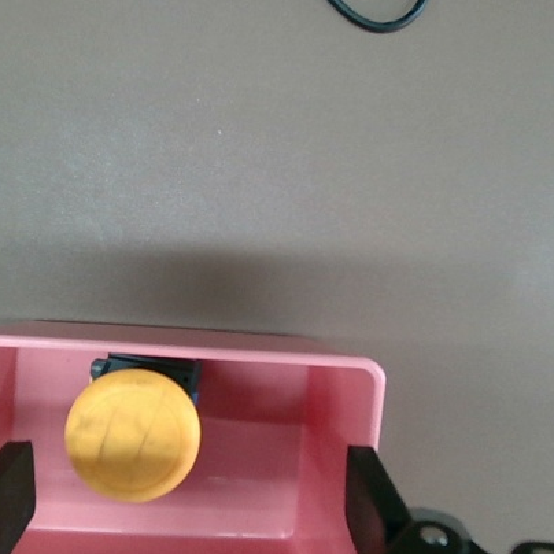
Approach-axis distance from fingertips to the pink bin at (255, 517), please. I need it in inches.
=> 2.7 inches
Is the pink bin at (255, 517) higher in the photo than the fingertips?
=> no
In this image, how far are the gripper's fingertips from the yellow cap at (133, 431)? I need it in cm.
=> 2.5 centimetres
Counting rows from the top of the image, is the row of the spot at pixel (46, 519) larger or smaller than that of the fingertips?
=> larger
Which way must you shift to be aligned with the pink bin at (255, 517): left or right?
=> right
